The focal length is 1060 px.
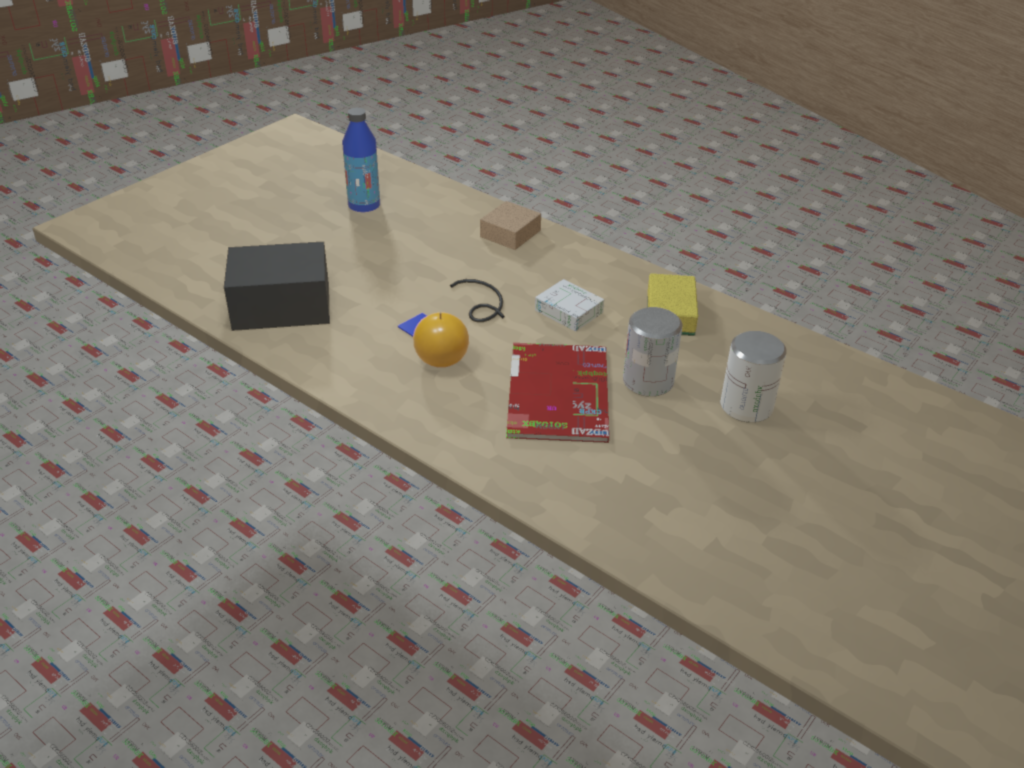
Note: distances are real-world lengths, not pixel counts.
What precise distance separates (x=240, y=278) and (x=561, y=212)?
6.314ft

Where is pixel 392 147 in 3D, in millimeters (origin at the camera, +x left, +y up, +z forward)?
(419, 830, 3710)

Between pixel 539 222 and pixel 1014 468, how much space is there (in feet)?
2.805

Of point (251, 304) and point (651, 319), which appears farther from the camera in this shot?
point (251, 304)

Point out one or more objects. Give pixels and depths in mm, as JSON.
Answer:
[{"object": "sponge", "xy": [675, 298], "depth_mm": 1638}, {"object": "can", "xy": [753, 376], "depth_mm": 1416}]

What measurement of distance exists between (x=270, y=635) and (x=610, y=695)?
2.210 ft

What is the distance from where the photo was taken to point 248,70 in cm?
420.4

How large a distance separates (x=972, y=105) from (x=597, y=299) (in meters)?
2.354

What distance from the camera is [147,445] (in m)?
2.501

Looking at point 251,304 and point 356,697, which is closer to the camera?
point 251,304

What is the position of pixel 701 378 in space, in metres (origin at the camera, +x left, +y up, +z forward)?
(-0.277, 0.008, 1.546)

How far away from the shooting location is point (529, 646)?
2.073 metres

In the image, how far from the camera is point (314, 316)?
1.621m

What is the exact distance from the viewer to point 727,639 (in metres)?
1.184

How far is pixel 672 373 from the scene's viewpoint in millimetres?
1497

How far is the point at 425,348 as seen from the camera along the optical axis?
4.960ft

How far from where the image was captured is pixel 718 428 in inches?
57.51
